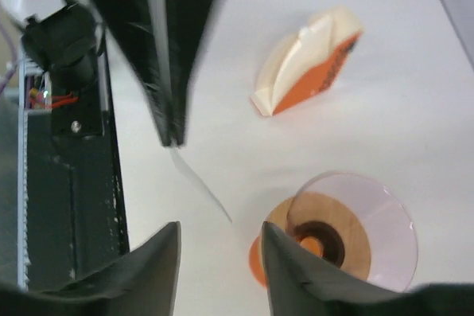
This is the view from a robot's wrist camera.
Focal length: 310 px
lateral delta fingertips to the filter right by 130 millimetres
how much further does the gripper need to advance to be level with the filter around 108 millimetres
